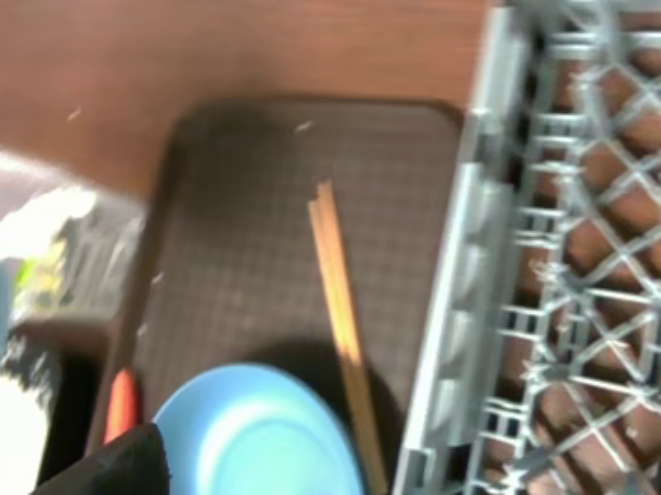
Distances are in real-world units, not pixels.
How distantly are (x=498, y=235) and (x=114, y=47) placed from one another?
0.506 metres

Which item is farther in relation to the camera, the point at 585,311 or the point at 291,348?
the point at 291,348

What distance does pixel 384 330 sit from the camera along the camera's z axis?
444mm

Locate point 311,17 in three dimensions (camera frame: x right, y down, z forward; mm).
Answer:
(-15, -205, 548)

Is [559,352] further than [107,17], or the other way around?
[107,17]

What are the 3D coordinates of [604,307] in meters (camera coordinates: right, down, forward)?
(0.171, 0.038, 0.357)

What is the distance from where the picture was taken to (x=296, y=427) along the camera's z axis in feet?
1.524

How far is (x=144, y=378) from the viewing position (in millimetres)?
562

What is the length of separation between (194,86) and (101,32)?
17.3cm

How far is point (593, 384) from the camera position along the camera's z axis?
349 mm

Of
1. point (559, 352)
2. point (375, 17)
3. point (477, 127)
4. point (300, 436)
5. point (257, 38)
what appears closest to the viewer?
point (477, 127)

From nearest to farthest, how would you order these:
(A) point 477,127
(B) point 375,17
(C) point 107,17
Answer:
(A) point 477,127 → (B) point 375,17 → (C) point 107,17

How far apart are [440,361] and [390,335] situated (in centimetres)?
11.9

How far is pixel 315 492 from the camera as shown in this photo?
44.8 centimetres

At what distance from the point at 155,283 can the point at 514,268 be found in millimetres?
337

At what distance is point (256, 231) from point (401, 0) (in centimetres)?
22.8

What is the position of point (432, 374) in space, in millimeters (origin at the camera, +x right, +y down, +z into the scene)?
(55, 68, 319)

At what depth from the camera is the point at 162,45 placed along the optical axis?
0.645 meters

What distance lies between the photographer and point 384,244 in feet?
1.504

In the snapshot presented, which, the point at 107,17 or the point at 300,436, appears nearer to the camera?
the point at 300,436

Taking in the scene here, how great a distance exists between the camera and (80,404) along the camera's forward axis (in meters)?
0.594

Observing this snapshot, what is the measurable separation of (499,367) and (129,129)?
1.476 ft

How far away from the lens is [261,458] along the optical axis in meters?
0.478
